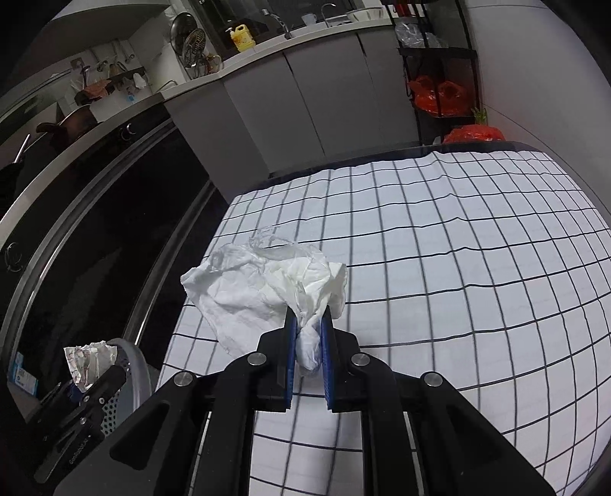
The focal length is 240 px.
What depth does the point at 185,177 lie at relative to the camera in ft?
2.255

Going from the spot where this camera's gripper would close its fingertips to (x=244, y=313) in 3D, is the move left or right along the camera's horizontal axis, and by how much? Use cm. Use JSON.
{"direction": "left", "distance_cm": 3.8}

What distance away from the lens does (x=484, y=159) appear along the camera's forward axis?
288mm

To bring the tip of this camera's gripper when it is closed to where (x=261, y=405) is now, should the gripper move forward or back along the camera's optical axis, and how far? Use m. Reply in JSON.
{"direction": "back", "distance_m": 0.064}

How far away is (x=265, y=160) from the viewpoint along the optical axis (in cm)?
128.1

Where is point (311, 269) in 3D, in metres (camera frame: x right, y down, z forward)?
(0.002, 0.005, 0.128)

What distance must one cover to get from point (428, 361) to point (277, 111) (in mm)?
1245

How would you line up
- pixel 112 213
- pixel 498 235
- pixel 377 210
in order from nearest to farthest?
pixel 498 235
pixel 377 210
pixel 112 213

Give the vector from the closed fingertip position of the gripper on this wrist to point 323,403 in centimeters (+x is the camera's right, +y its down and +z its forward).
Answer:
(1.3, 8.6, 4.6)

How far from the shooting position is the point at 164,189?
1.965 feet

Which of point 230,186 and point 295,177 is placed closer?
point 295,177

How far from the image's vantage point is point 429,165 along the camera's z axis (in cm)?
32.1

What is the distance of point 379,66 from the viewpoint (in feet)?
2.531

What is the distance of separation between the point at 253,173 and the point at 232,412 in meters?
1.237

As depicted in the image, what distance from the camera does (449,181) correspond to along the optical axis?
0.280 meters

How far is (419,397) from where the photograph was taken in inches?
2.39

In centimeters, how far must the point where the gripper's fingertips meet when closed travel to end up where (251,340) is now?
3.5

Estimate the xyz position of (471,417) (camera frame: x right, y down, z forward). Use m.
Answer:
(0.048, 0.046, 0.044)

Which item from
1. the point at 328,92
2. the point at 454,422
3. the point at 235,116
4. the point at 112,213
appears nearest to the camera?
the point at 454,422

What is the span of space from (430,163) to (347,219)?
18.3 cm

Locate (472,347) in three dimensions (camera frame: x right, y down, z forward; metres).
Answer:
(0.140, 0.073, 0.151)

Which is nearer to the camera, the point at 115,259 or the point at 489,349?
the point at 489,349

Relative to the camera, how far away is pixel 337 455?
0.457 feet

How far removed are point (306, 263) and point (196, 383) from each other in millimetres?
86

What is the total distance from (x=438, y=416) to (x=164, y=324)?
2.196 ft

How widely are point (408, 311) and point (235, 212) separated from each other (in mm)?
357

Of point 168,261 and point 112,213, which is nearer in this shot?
point 112,213
